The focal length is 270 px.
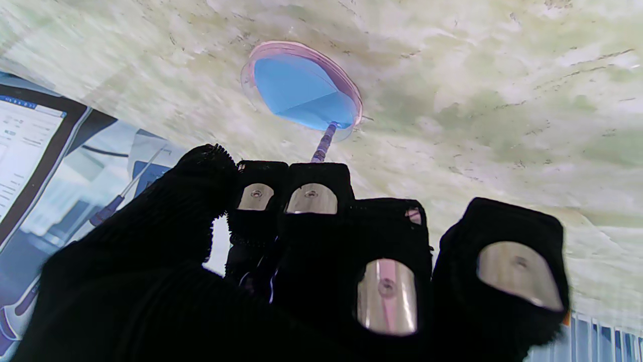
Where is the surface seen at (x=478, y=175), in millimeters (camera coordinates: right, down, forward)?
(120, -3, 205)

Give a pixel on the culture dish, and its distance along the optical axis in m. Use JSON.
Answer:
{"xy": [349, 90], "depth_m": 0.177}

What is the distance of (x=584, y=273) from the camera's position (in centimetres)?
27.8

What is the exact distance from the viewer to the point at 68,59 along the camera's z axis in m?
0.337

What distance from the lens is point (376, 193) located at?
31.6 cm

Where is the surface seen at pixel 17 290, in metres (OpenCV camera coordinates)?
(-0.498, 0.182, 0.443)

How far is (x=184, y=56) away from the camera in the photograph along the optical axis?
0.224 meters

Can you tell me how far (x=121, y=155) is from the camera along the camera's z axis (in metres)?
0.551

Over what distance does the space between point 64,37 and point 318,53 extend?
12.25 inches

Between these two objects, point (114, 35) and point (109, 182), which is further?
point (109, 182)

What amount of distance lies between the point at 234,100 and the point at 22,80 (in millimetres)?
745

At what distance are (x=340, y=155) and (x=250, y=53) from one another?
0.401ft

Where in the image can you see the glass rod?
(324, 143)

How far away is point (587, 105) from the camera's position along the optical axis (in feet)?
0.403

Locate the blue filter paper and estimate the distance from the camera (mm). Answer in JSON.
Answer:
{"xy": [301, 93], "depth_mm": 198}

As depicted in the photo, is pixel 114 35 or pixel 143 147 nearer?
pixel 114 35

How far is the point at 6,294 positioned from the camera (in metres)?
0.441

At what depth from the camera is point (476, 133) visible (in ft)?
0.547

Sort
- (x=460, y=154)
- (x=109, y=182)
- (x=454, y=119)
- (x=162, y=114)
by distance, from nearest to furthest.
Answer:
(x=454, y=119) → (x=460, y=154) → (x=162, y=114) → (x=109, y=182)

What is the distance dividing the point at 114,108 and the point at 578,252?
63.8 centimetres
